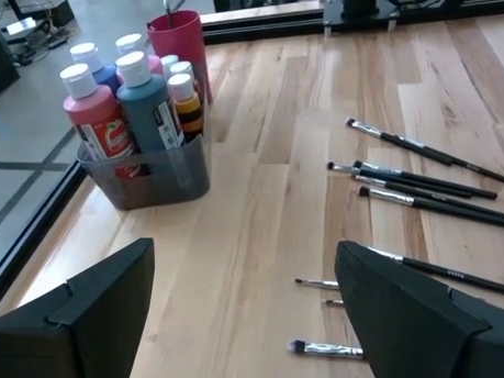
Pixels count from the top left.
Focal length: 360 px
Q: Suppose the thin brush seen at 369,129 gets bumped rightward in the photo. Does that move it toward the centre?
A: No.
Q: Which image half, right or left, should the arm drop a lid in so it shares a side with the thin brush seen at 369,129?
A: Right.
